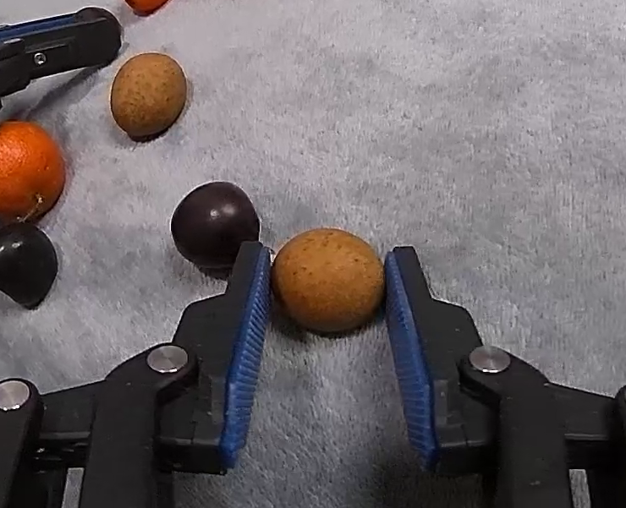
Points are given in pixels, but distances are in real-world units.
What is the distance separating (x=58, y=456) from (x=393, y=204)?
0.100 m

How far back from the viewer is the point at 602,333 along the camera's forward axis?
10.7 cm

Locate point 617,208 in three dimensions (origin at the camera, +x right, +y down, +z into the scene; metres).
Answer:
(0.075, -0.008, 0.114)

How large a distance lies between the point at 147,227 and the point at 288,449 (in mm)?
81

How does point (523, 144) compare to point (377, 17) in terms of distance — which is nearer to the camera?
point (523, 144)

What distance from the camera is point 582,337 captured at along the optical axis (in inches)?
4.26

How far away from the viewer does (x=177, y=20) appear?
0.196 meters

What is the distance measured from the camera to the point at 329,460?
0.384 ft

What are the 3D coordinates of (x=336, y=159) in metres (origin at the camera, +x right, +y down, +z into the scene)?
(0.007, -0.027, 0.147)

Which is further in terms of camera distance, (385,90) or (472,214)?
(385,90)

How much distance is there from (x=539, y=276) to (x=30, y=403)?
0.108 metres

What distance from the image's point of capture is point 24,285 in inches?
6.11

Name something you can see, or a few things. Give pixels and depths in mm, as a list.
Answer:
- orange (17, 168): 159 mm
- brown fruit (328, 278): 117 mm

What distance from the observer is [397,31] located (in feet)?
0.510

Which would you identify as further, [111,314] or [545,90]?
[111,314]

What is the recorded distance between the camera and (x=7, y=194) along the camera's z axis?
15.9 cm

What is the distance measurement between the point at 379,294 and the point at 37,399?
78mm

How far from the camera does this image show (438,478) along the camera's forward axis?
108 mm
